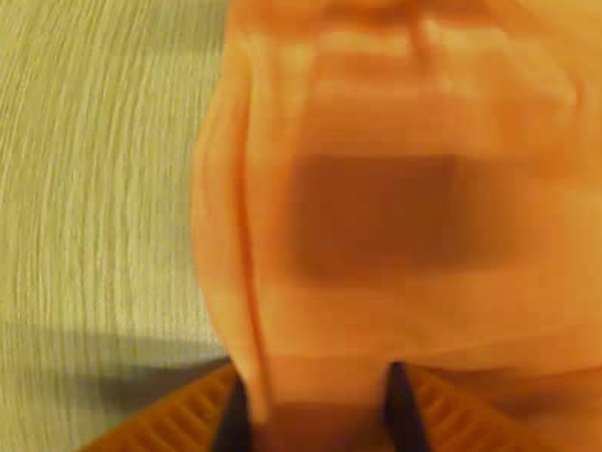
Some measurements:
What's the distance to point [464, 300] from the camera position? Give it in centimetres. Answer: Maybe 14.7cm.
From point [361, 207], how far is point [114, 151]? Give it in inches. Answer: Around 3.6in.
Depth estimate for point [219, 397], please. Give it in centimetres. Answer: Close to 12.9cm.
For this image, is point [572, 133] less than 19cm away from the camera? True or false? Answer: True.
